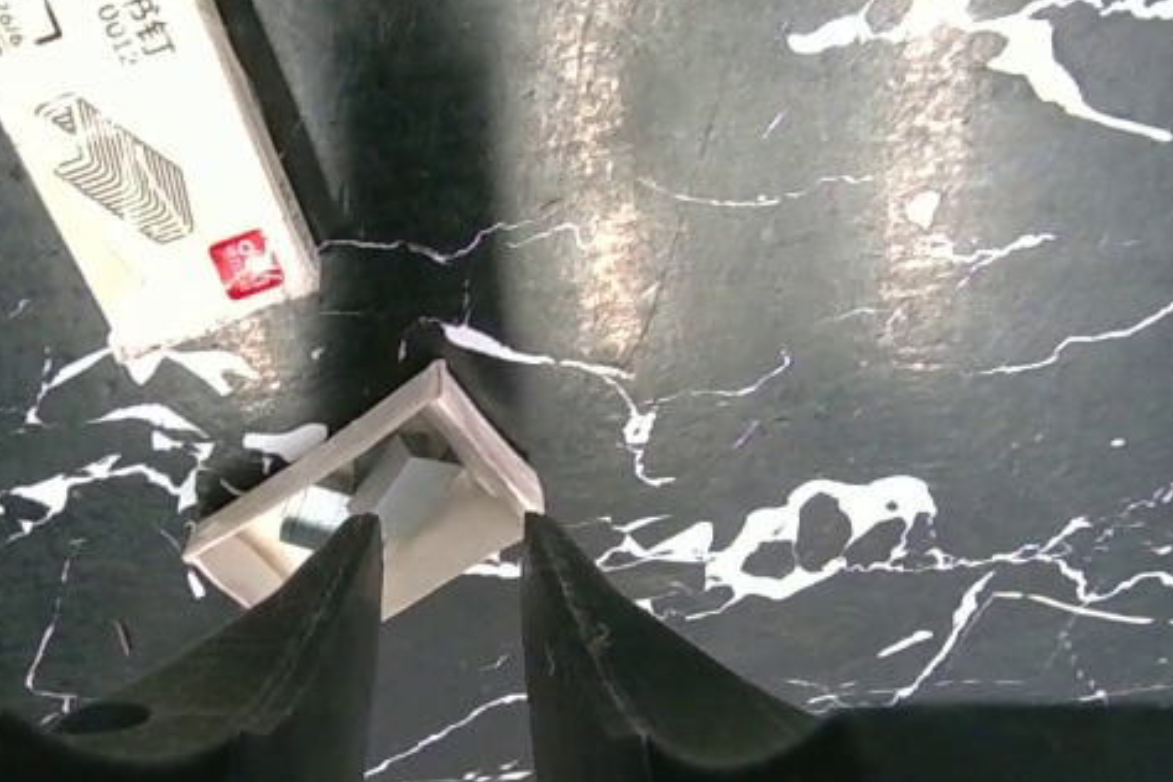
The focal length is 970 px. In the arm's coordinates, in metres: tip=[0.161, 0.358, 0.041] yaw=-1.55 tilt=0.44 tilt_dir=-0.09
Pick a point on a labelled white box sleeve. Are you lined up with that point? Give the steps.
Labelled white box sleeve: at (92, 38)
Where the gripper would land: (445, 481)
Offset right in the image: about -0.044 m
Offset up in the image: about 0.072 m
Image right, in the arm's axes = (cos(yaw), sin(yaw)) = (cos(-1.55), sin(-1.55)) = (0.021, -1.000)
Image up, in the arm's axes = (-sin(yaw), cos(yaw)) = (1.000, 0.021)
Move = offset right * image right + offset up * image up = -0.044 * (0.021, -1.000) + 0.072 * (1.000, 0.021) = (0.071, 0.046) m
New position = tip + move = (0.161, 0.358) + (0.071, 0.046) = (0.232, 0.404) m
Distance to move = sqrt(0.071^2 + 0.046^2) = 0.085 m
Lined up (within 0.02 m)? 0.085 >= 0.02, so no
